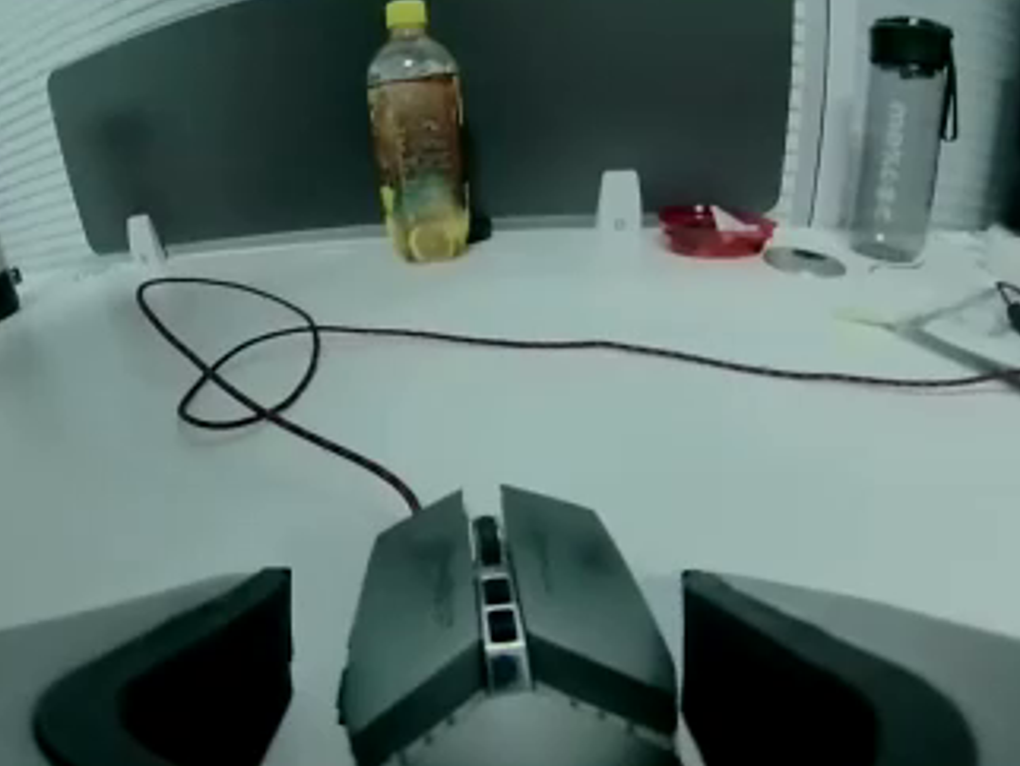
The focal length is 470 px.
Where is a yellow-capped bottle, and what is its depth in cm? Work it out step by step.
Pixel: (416, 134)
Edges: (373, 133), (465, 126)
Size in the image = √((465 − 373)² + (133 − 126)²) = 92 px
Real size ≈ 7.2 cm
Depth = focal length × real size ÷ size in the image = 470 × 7.2 ÷ 92 = 36.8 cm
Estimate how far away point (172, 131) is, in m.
0.447
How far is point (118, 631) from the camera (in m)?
0.066
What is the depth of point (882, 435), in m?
0.163
